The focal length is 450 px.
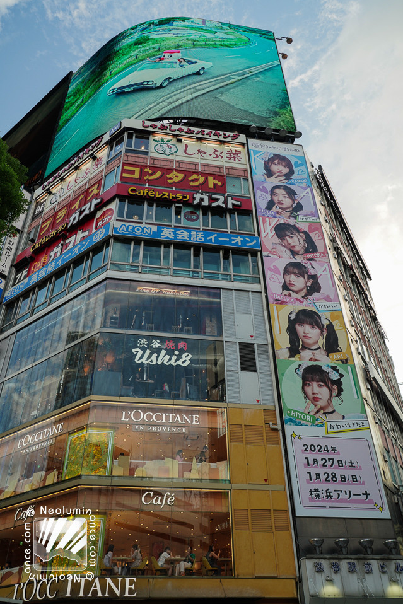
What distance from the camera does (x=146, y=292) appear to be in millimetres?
22768

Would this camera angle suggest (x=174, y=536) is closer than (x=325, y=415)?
Yes

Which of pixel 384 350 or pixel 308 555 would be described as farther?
pixel 384 350

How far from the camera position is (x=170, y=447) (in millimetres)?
18548

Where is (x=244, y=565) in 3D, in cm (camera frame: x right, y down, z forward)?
(157, 963, 1651)

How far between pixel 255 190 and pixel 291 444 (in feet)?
52.0

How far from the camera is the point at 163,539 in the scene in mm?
16517

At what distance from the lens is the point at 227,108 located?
3491cm

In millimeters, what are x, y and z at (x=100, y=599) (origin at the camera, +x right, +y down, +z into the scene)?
(-3369, 9948, 15080)

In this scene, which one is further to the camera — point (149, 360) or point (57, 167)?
point (57, 167)

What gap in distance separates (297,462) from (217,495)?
3.57 meters

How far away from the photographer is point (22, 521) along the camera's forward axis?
58.9 ft

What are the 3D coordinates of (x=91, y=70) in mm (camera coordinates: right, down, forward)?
(-10463, -22036, 43070)

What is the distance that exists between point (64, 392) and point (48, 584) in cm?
747

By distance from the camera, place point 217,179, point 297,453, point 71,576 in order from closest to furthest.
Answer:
point 71,576 < point 297,453 < point 217,179

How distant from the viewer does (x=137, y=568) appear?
1578 cm

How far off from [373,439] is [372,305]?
2455 centimetres

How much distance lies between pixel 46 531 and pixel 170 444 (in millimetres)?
5531

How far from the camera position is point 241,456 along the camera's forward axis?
18796 millimetres

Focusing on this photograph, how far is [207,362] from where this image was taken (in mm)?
20984

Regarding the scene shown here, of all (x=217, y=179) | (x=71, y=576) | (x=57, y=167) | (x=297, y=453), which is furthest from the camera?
(x=57, y=167)

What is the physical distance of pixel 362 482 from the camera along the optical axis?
18.5m

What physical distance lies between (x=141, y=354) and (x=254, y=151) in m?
17.4
